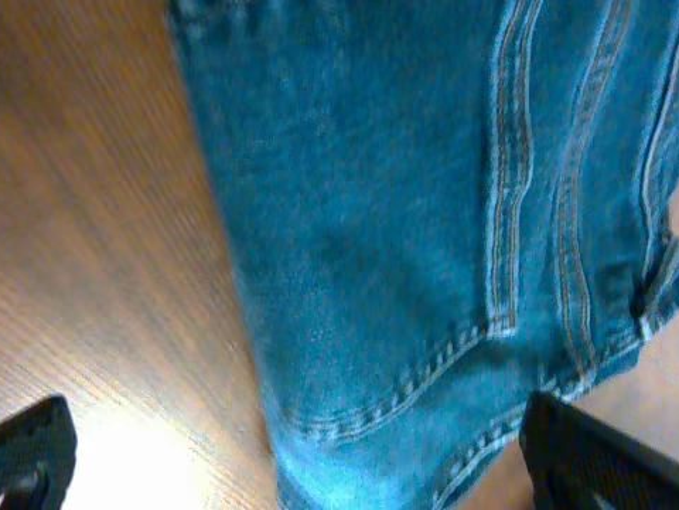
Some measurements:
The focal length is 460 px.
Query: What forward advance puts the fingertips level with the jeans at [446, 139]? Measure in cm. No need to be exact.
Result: 6 cm ahead.
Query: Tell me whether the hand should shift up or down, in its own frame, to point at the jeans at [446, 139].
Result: The gripper should go up.
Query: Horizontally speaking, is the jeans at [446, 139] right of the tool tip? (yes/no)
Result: Yes
